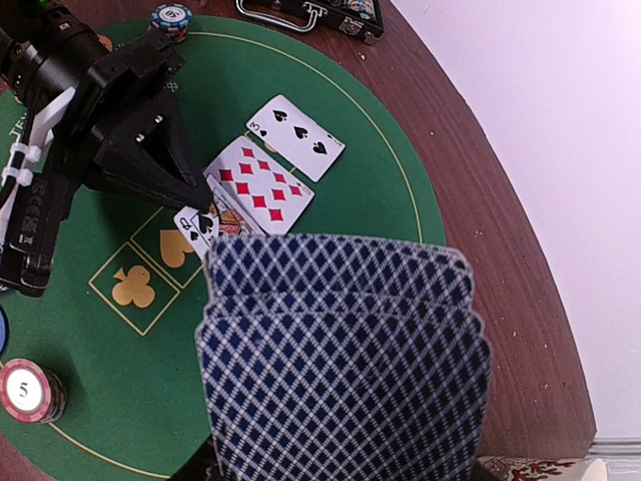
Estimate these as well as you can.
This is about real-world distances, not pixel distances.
Prompt: How far do you reckon the point at column 239, row 251 is from the point at column 425, row 43? Roughly is fine.
Response: 587 millimeters

Prompt: Okay, how far behind the point at column 172, row 365 does the point at column 513, row 433 sit? Roughly is fine.
Response: 117 millimeters

Prompt: With the point at column 351, row 281 as zero, what's the depth of the point at column 591, row 429? Roughly is fine.
Response: 346 millimeters

Prompt: Give me the depth of the point at column 239, row 251. Roughly is fine.
Response: 68 millimeters

Prompt: Which is at less depth: the point at column 425, row 43 or the point at column 439, row 279?
Response: The point at column 439, row 279

